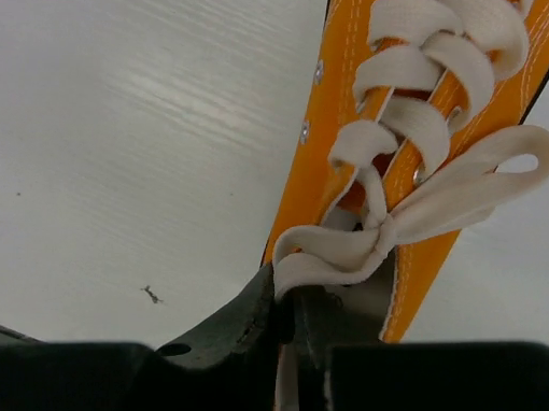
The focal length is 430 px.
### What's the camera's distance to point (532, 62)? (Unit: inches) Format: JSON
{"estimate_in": 4.9}

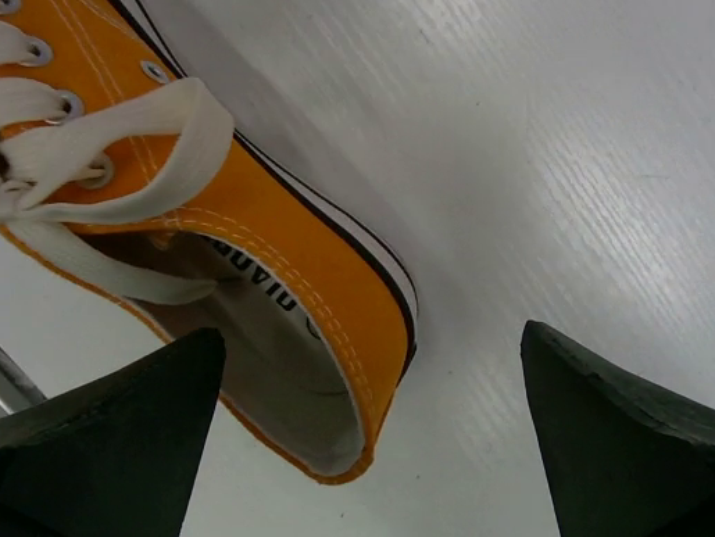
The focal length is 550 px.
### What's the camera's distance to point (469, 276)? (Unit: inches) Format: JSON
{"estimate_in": 7.8}

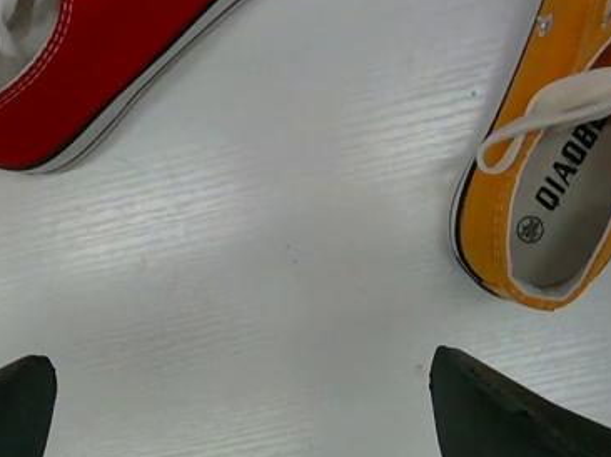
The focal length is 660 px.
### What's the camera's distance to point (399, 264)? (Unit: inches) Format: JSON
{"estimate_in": 11.9}

